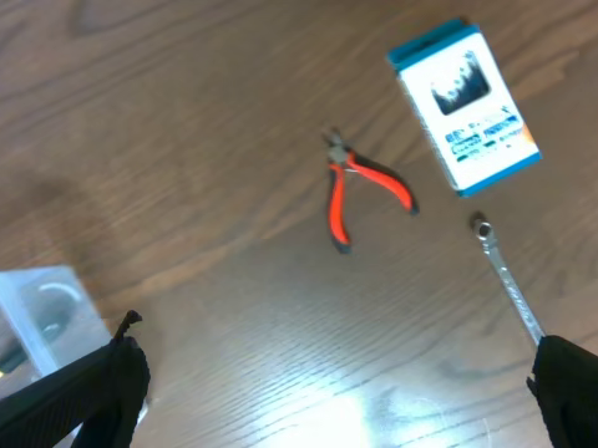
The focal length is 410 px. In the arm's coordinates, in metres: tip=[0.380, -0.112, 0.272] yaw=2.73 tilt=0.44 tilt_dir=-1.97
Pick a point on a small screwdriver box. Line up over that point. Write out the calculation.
Small screwdriver box: pixel (444, 62)
Going straight down, the gripper lands at: (338, 262)
Error right in the image: about 0.089 m
Error up in the image: about 0.176 m
Image right, in the arm's axes = (cos(yaw), sin(yaw)) = (cos(2.73), sin(2.73)) = (-0.916, 0.400)
Image up, in the arm's axes = (-sin(yaw), cos(yaw)) = (-0.400, -0.916)
Move = error right * image right + error up * image up = 0.089 * (-0.916, 0.400) + 0.176 * (-0.400, -0.916) = (-0.152, -0.126) m
Goal = tip + move = (0.380, -0.112) + (-0.152, -0.126) = (0.228, -0.238) m
Length of the move = sqrt((-0.152)^2 + (-0.126)^2) = 0.197 m
Lined up before the move (within 0.02 m)? 0.197 >= 0.02, so no
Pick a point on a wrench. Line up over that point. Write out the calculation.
Wrench: pixel (482, 228)
Going straight down, the gripper lands at: (338, 262)
Error right in the image: about 0.131 m
Error up in the image: about 0.033 m
Image right, in the arm's axes = (cos(yaw), sin(yaw)) = (cos(2.73), sin(2.73)) = (-0.916, 0.400)
Image up, in the arm's axes = (-sin(yaw), cos(yaw)) = (-0.400, -0.916)
Move = error right * image right + error up * image up = 0.131 * (-0.916, 0.400) + 0.033 * (-0.400, -0.916) = (-0.133, 0.022) m
Goal = tip + move = (0.380, -0.112) + (-0.133, 0.022) = (0.247, -0.090) m
Length of the move = sqrt((-0.133)^2 + 0.022^2) = 0.135 m
Lined up before the move (within 0.02 m)? 0.135 >= 0.02, so no
